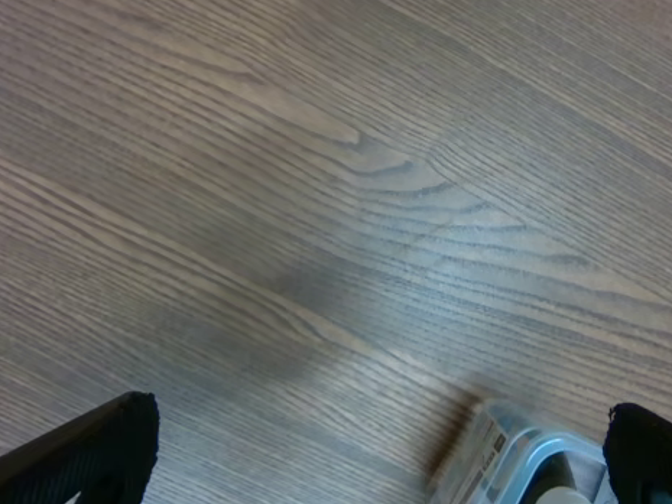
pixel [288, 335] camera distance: 12.5 in
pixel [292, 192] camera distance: 12.5 in
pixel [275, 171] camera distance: 12.5 in
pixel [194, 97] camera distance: 12.4 in
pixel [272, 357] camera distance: 12.5 in
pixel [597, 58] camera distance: 12.7 in
